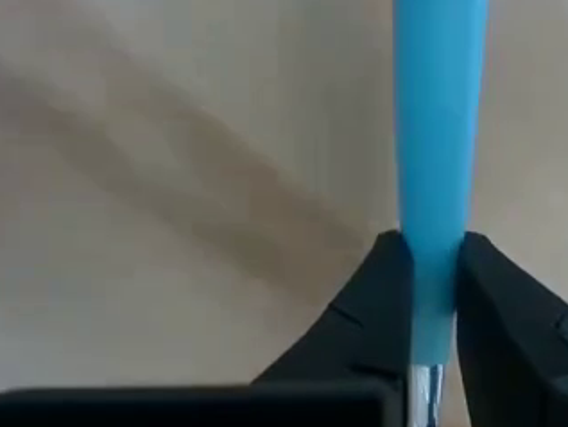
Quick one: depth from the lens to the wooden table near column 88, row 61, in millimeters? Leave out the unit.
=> 118
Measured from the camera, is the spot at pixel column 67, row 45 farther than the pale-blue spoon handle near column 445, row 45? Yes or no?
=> yes
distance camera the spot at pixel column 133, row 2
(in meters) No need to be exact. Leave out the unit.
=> 0.12
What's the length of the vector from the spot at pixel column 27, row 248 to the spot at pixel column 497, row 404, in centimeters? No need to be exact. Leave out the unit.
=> 10
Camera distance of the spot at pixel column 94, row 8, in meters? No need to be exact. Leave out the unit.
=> 0.12
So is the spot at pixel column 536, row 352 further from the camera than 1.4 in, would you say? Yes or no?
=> yes
